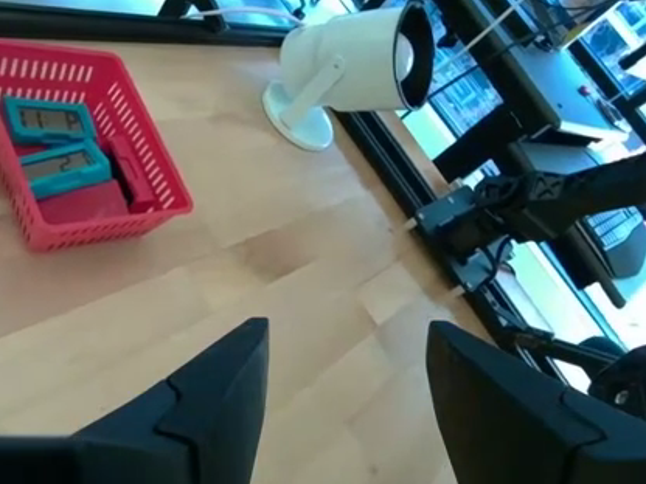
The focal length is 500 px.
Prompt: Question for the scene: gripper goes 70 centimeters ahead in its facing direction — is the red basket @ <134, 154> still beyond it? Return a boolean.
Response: False

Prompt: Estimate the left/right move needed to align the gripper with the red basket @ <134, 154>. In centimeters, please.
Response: 14.3 left

